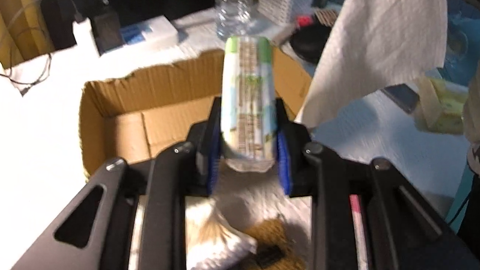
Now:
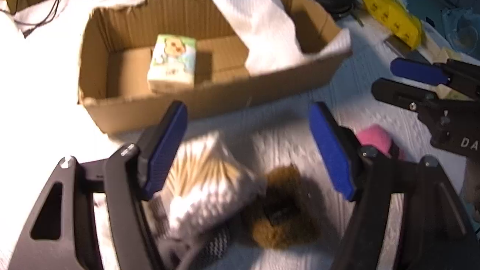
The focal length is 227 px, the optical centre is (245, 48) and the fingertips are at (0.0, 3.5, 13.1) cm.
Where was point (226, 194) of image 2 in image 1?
[222, 252]
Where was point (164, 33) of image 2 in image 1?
[153, 98]
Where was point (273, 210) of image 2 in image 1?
[262, 257]
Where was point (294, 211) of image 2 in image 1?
[280, 256]
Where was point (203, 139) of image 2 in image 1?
[199, 205]
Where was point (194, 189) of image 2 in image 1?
[195, 248]
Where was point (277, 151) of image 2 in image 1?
[265, 203]
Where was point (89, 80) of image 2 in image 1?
[90, 155]
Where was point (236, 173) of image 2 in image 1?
[230, 234]
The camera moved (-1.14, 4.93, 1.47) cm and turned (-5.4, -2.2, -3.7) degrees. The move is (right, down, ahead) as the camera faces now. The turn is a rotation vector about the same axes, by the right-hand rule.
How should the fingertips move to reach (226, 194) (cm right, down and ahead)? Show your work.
Match in image 1: (222, 252)
Lens distortion: too large to triangulate
Depth ≈ 11.5 cm
Right of the camera ≈ -1.2 cm
Down from the camera ≈ 8.7 cm
From the fingertips = (right, down, depth) - fingertips = (-1.2, 8.7, 11.5) - (0.0, 3.5, 13.1) = (-1.2, 5.2, -1.6) cm
Between the fingers? no
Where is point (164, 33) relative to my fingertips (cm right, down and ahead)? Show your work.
Match in image 1: (153, 98)
Lens distortion: too large to triangulate
Depth ≈ 26.2 cm
Right of the camera ≈ -9.8 cm
Down from the camera ≈ -1.9 cm
From the fingertips = (right, down, depth) - fingertips = (-9.8, -1.9, 26.2) - (0.0, 3.5, 13.1) = (-9.8, -5.4, 13.1) cm
Between the fingers? no
